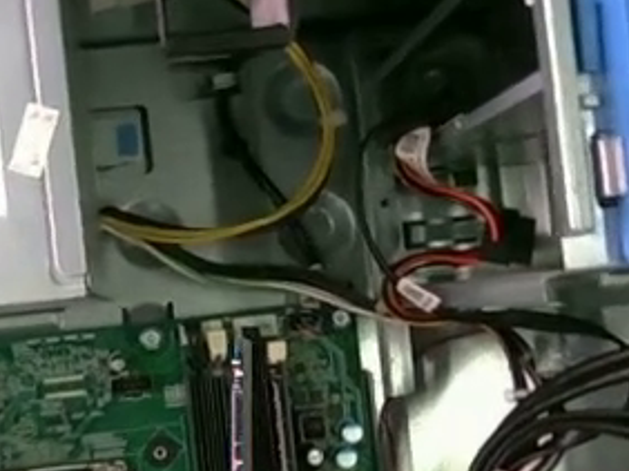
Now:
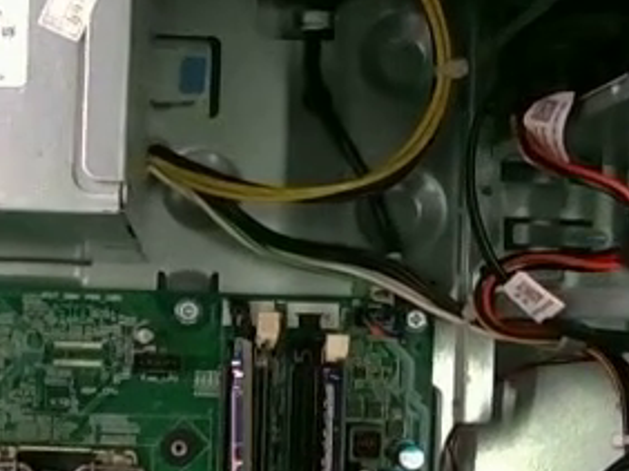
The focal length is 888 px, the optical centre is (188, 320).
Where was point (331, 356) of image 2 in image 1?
[273, 359]
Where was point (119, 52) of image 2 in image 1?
[70, 178]
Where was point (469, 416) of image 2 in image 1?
[396, 390]
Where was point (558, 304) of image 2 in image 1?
[436, 299]
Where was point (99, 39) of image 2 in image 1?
[54, 173]
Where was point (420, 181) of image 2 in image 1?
[330, 201]
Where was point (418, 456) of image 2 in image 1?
[358, 430]
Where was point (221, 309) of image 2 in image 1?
[178, 332]
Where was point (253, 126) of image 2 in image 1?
[183, 174]
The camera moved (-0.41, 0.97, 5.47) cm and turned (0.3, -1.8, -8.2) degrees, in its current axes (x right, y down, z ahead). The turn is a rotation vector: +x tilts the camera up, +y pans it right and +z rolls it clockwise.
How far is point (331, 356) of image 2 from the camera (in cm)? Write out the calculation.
Match in image 1: (273, 359)
Lens distortion: small
With the camera's turn undone = (273, 359) rotated by (-0.3, 1.8, 8.2) degrees = (294, 378)
Shift in x = 294 − 331 = -37 px
Pixels from centre = 294 − 188 = 106 px
Depth = (focal length × move right − pixels from centre × move ahead) / shift = (888 × (-0.41) − 106 × 5.47) / (-37) = (-364.08 − 579.82) / (-37) = -943.9 / (-37) = 25.5 cm
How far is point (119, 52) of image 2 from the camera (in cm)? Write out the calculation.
Match in image 1: (70, 178)
Lens distortion: small
With the camera's turn undone = (70, 178) rotated by (-0.3, 1.8, 8.2) degrees = (119, 170)
Shift in y = 170 − 52 = 118 px
Pixels from centre = 170 − 320 = -150 px
Depth = (focal length × move down − pixels from centre × move ahead) / shift = (888 × 0.97 − (-150) × 5.47) / 118 = (861.36 − (-820.5)) / 118 = 1681.86 / 118 = 14.3 cm
